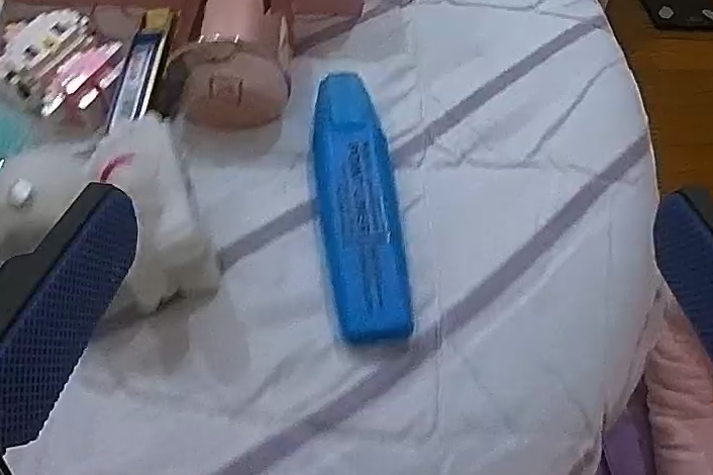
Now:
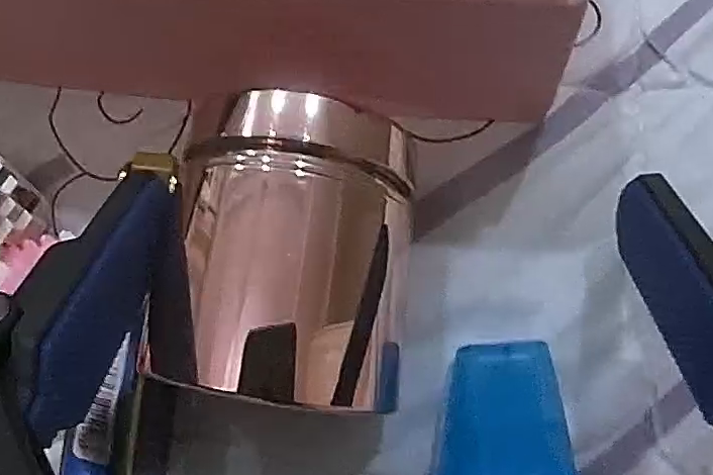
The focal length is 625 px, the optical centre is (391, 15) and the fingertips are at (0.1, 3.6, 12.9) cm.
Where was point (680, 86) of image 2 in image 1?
[435, 3]
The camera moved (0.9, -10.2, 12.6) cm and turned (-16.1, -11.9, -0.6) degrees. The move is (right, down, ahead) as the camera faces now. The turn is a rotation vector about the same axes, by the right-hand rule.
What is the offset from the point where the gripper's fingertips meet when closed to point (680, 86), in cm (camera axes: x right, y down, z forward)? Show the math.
Match in image 1: (435, 3)
Lens distortion: large, but it mostly cancels out here
With the camera's turn undone = (435, 3) rotated by (16.1, 11.9, 0.6) degrees = (577, -182)
Shift in y = -182 - 86 = -268 px
Pixels from centre = -182 - 15 = -197 px
Depth = (focal length × move down - pixels from centre × move ahead) / shift = (625 × (-10.2) - (-197) × 12.6) / (-268) = (-6375 - (-2482.2)) / (-268) = -3892.8 / (-268) = 14.5 cm
Right of the camera ≈ 7.2 cm
Down from the camera ≈ 1.8 cm
Offset = (right, down, depth) - fingertips = (7.2, 1.8, 14.5) - (0.1, 3.6, 12.9) = (7.1, -1.8, 1.6) cm
Between the fingers? no
